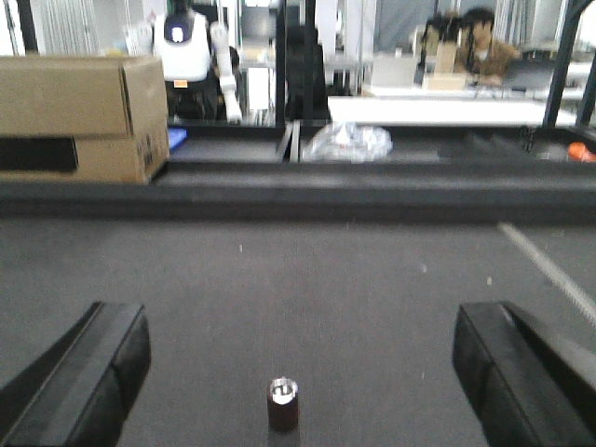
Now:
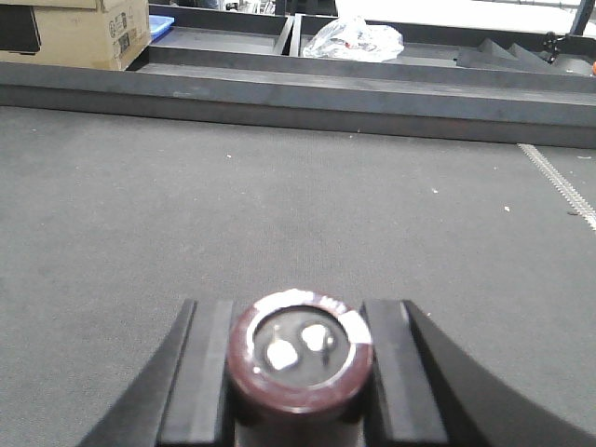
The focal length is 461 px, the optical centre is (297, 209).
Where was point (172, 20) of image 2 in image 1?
[185, 131]
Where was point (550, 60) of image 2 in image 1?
[527, 149]
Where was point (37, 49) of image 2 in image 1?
[75, 170]
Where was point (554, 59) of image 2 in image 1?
[531, 148]
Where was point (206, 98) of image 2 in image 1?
[219, 200]
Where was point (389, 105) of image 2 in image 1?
[378, 197]
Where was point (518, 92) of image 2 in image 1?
[495, 179]
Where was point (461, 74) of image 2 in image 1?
[442, 166]
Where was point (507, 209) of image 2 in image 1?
[489, 282]
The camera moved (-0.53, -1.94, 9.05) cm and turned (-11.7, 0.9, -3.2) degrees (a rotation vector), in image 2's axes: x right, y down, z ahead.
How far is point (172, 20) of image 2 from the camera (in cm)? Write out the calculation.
Same point in image 1: (185, 131)
Lens distortion: small
With the camera's turn undone = (185, 131) rotated by (11.7, -0.9, 3.2) degrees = (178, 22)
Parallax in x = 178 - 172 = 6 px, too small to triangulate
Depth ≈ 165.2 cm
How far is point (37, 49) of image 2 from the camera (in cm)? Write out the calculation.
Same point in image 1: (75, 170)
Lens distortion: small
With the camera's turn undone = (75, 170) rotated by (11.7, -0.9, 3.2) degrees = (62, 58)
Parallax in x = 62 - 37 = 25 px
Pixels from centre = 62 - 297 = -235 px
Depth = (focal length * move right - pixels from centre * move ahead) / parallax = (461 * (-0.53) - (-235) * 9.05) / 25 = (-244.33 - (-2126.75)) / 25 = 1882.42 / 25 = 75.3 cm
